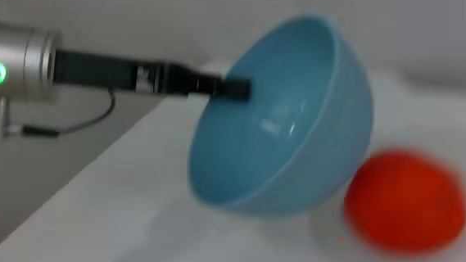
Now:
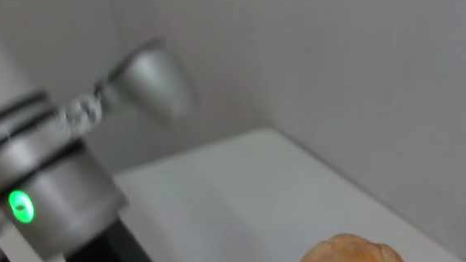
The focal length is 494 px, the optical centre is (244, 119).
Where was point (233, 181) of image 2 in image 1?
[186, 130]
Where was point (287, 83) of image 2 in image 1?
[197, 33]
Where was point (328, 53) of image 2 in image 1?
out of view
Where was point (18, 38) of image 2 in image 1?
out of view
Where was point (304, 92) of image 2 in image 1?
[213, 32]
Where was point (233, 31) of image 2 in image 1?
[136, 12]
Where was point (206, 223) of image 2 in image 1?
[173, 168]
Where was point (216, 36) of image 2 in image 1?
[126, 24]
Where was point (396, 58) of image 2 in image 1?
out of view
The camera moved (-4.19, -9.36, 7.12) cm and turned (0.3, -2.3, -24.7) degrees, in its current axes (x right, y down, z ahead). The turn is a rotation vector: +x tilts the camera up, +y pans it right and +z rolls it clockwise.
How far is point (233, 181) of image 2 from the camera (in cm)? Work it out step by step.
Same point in image 1: (186, 130)
Lens distortion: small
Without the rotation = (186, 130) rotated by (-0.3, 2.3, 24.7) degrees = (206, 112)
Shift in y = 112 - 181 = -69 px
Pixels from centre = 112 - 119 = -7 px
Depth = (focal length × move down - pixels from centre × move ahead) / shift = (494 × (-9.36) - (-7) × 7.12) / (-69) = (-4623.84 - (-49.84)) / (-69) = -4574 / (-69) = 66.3 cm
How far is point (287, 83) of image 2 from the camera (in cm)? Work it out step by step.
Same point in image 1: (197, 33)
Lens distortion: small
Without the rotation = (197, 33) rotated by (-0.3, 2.3, 24.7) degrees = (256, 28)
Shift in y = 28 - 83 = -55 px
Pixels from centre = 28 - 119 = -91 px
Depth = (focal length × move down - pixels from centre × move ahead) / shift = (494 × (-9.36) - (-91) × 7.12) / (-55) = (-4623.84 - (-647.92)) / (-55) = -3975.92 / (-55) = 72.3 cm
